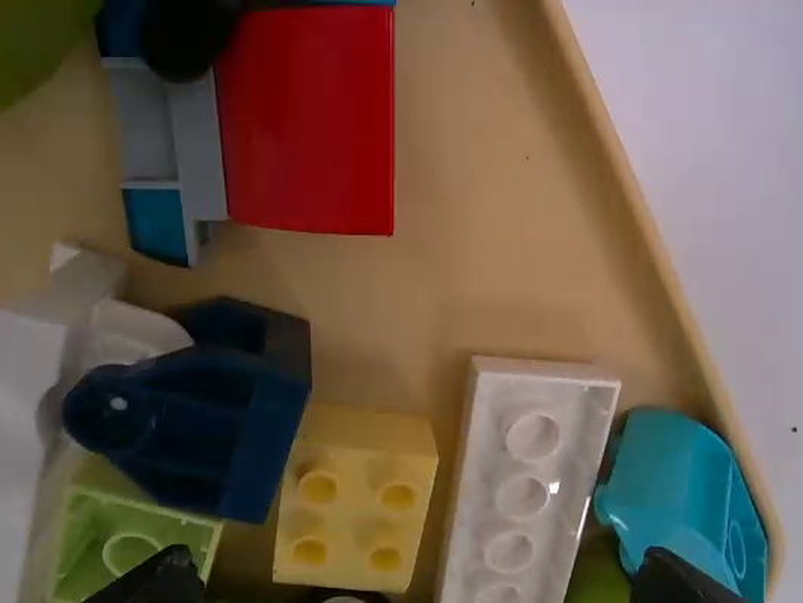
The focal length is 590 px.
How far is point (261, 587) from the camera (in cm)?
15.5
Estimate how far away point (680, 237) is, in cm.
13.2
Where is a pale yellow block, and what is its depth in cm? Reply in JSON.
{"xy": [354, 498], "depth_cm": 12.9}
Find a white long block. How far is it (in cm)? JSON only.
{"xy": [520, 520], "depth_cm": 14.4}
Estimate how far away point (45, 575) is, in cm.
11.6
